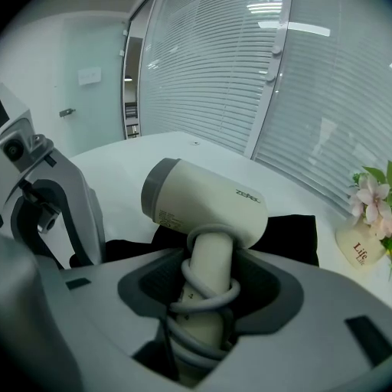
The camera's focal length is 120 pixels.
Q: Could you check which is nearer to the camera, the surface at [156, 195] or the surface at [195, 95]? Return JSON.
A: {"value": "surface at [156, 195]"}
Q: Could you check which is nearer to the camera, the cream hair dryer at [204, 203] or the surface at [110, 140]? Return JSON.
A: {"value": "cream hair dryer at [204, 203]"}
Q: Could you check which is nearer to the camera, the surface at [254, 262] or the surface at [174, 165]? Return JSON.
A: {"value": "surface at [254, 262]"}
